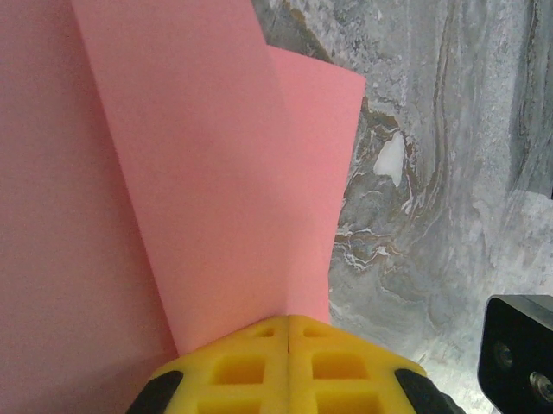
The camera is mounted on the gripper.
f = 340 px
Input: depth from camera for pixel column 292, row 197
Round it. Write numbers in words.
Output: Nine centimetres.
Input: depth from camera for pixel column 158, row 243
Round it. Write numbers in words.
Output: Seven centimetres.
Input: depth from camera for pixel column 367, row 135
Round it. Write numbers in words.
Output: Eleven centimetres.
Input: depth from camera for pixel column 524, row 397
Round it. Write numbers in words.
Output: Twelve centimetres.
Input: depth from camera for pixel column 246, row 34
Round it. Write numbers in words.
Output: Seven centimetres.
